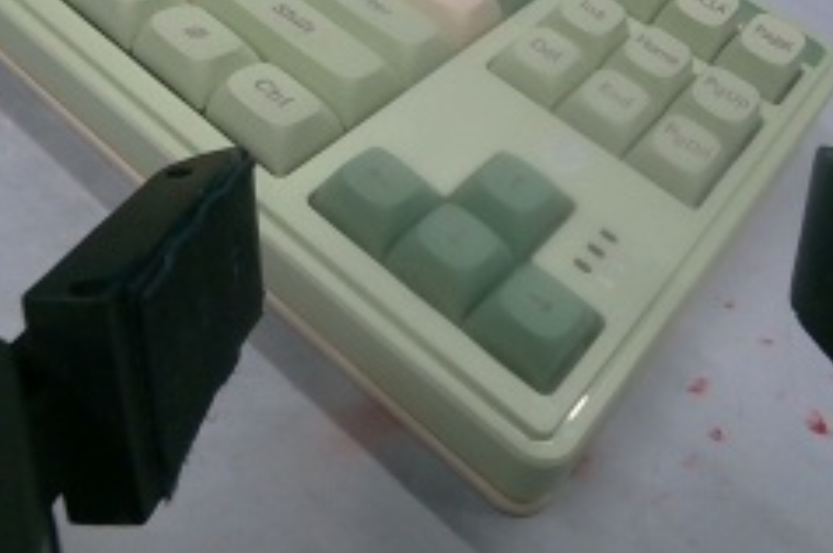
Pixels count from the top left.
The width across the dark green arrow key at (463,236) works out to 1.7 centimeters.
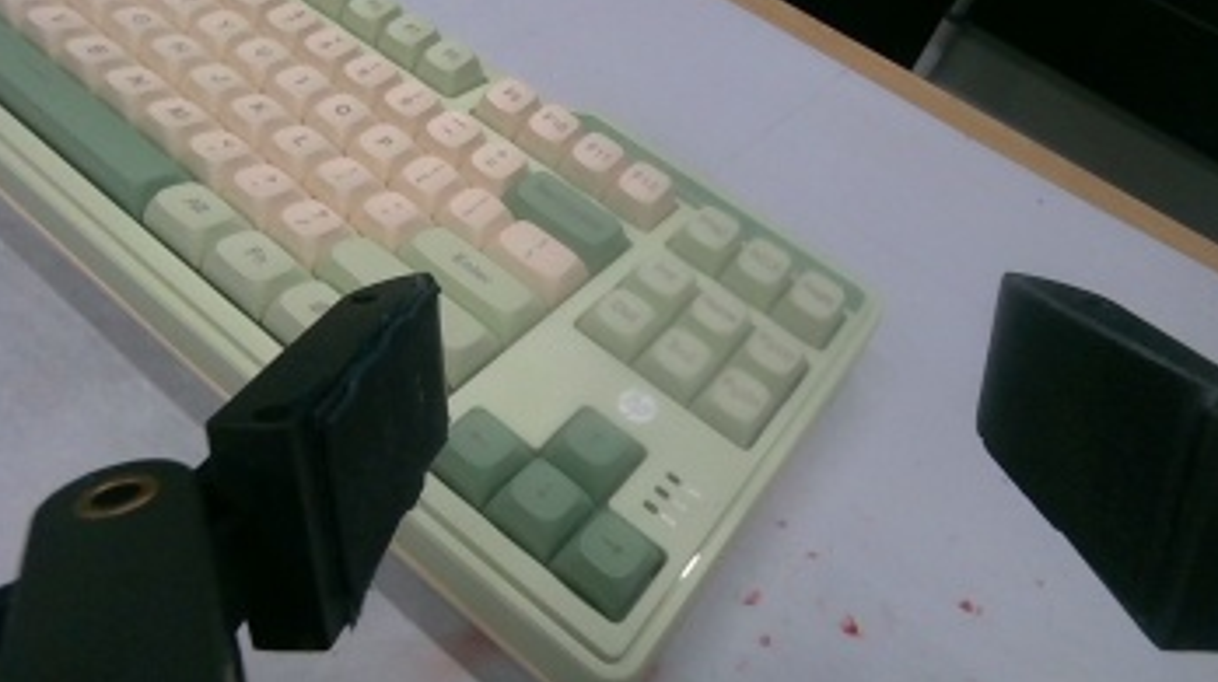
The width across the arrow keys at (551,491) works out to 1.7 centimeters.
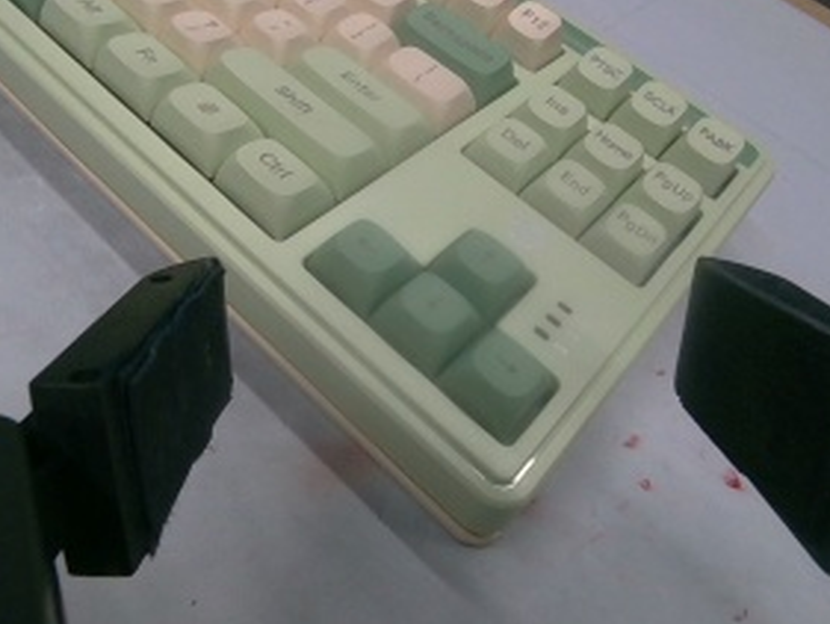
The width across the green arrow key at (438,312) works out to 1.6 centimeters.
